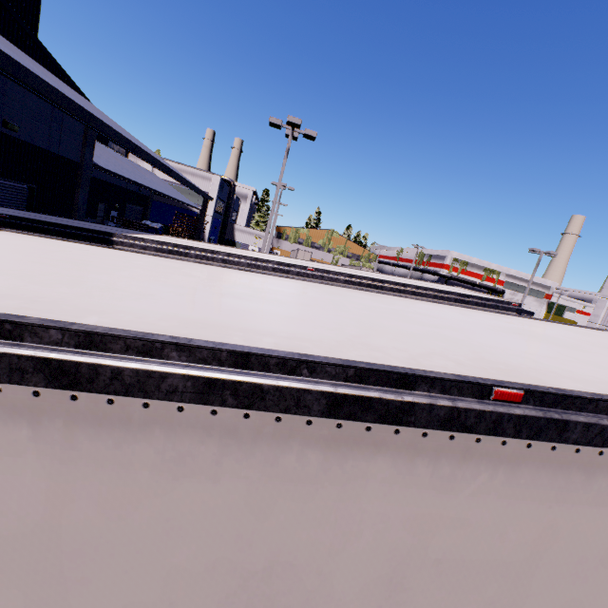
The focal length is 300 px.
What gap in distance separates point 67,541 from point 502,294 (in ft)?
219

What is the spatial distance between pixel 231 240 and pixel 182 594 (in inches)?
1921

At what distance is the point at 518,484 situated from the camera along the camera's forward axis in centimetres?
134

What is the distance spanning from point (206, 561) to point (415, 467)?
95 centimetres

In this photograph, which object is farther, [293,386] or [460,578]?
[460,578]

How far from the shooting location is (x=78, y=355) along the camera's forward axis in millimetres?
1035

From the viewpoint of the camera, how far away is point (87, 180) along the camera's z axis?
49.1ft

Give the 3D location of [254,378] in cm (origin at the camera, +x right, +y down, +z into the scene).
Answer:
(-18, 27, 111)

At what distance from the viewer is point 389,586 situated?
139cm

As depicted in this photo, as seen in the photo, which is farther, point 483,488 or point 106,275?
point 106,275

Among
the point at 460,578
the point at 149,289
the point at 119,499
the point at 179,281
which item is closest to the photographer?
the point at 119,499

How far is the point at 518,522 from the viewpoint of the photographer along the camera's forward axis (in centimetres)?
138

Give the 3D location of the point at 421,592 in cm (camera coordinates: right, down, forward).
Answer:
(54, 134, 141)

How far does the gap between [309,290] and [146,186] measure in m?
23.1

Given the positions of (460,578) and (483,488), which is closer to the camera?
(483,488)

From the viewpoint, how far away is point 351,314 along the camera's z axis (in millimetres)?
2184

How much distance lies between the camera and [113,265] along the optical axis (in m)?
2.42

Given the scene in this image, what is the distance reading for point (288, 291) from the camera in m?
2.74

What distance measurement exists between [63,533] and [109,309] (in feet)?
2.88

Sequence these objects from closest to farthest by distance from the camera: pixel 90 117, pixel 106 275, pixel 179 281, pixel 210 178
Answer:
pixel 106 275
pixel 179 281
pixel 90 117
pixel 210 178

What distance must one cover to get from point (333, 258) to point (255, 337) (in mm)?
69916

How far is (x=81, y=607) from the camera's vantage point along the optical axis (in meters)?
1.25

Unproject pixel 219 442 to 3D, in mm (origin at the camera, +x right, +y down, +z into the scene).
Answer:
(-319, 525, 1154)
